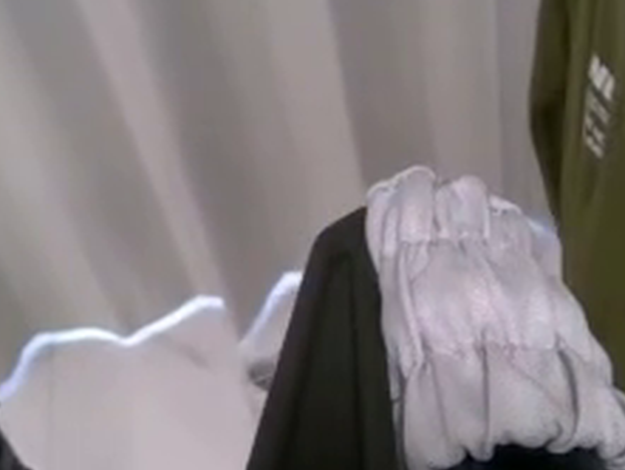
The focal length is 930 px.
Does the spot at (86, 157) sit beyond the 290 centimetres mark from the camera?
1: No
2: Yes
1
What's the depth to the spot at (38, 261)?
1: 136 centimetres
2: 87 centimetres
3: 56 centimetres
1
How much more distant than the spot at (179, 125) is the spot at (142, 349)?
1: 10 centimetres
2: 23 centimetres
2
Report the depth value at the spot at (292, 92).
1: 125 centimetres
2: 235 centimetres
1
How far is it from the spot at (292, 92) over to the spot at (38, 261)?
1: 438 centimetres
2: 98 centimetres
3: 207 centimetres
4: 46 centimetres
4
